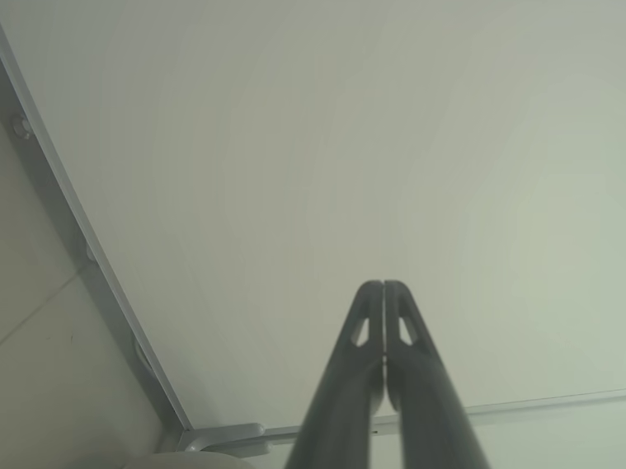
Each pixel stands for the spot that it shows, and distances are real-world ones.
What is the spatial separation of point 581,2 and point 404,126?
292 mm

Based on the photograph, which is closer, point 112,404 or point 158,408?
point 112,404

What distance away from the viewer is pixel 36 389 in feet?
2.259

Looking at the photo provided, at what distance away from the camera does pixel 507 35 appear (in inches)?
21.22

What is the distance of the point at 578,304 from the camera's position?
0.715m

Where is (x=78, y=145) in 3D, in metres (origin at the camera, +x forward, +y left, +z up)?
(0.686, 0.348, 0.133)

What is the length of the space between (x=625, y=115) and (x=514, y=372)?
56.3 centimetres

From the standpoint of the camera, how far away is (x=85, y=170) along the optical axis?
703mm

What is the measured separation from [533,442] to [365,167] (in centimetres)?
83.1

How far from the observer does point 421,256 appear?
0.713 meters

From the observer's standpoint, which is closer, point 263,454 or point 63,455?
point 63,455

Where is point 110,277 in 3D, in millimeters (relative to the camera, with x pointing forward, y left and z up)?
(793, 358, -79)

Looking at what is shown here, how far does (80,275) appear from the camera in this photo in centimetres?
82.9

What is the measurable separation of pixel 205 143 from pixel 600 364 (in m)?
0.906

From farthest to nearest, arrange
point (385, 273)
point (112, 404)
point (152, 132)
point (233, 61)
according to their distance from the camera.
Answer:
point (112, 404)
point (385, 273)
point (152, 132)
point (233, 61)

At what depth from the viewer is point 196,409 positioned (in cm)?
95.0

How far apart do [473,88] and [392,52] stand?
0.129 meters

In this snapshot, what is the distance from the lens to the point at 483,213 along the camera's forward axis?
660 mm

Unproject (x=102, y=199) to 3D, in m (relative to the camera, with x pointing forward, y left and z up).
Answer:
(0.723, 0.334, 0.054)

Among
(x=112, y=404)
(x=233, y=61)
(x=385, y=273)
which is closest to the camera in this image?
(x=233, y=61)

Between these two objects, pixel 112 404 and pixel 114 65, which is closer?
pixel 114 65

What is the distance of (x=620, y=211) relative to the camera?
0.619 m

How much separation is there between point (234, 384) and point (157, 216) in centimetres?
40.6
